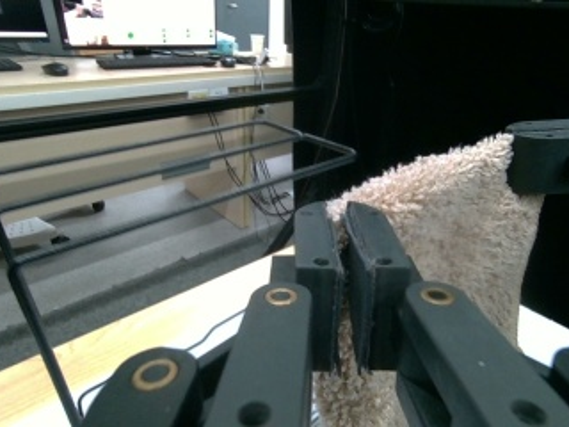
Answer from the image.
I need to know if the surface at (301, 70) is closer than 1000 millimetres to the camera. no
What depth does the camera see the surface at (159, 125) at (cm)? 139.9
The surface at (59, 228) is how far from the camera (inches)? 69.2
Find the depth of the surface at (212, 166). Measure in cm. 162.2
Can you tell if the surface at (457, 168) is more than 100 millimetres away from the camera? yes
